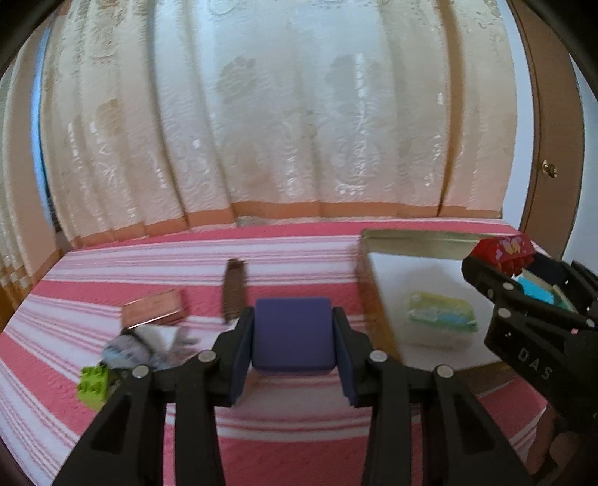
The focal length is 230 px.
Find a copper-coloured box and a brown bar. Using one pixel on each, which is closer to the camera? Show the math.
Copper-coloured box: at (153, 310), depth ≈ 20.2 cm
Brown bar: at (234, 290), depth ≈ 23.7 cm
Comparison: 20.2 < 23.7
Closer to the camera: copper-coloured box
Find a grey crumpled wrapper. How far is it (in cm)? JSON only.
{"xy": [142, 349], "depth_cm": 13.4}
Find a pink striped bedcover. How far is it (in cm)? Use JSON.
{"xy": [112, 262], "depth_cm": 32.3}
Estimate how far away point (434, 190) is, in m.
0.39
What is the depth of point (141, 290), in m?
0.26
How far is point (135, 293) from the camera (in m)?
0.25
